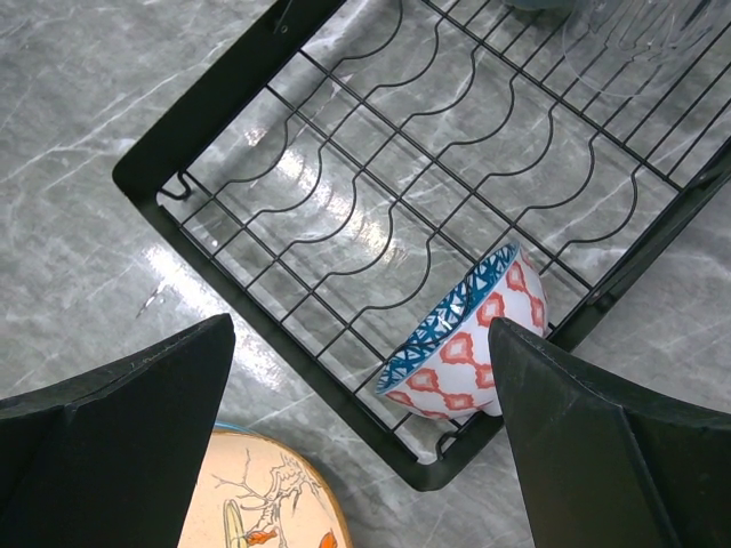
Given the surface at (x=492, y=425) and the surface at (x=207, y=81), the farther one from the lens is the surface at (x=207, y=81).
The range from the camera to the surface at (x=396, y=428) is 29.8 centimetres.
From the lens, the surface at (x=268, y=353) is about 33.8 centimetres away.
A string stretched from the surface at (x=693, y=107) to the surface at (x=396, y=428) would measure 31.0 centimetres.
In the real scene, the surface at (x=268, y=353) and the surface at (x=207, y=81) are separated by 19.4 centimetres, point to point.
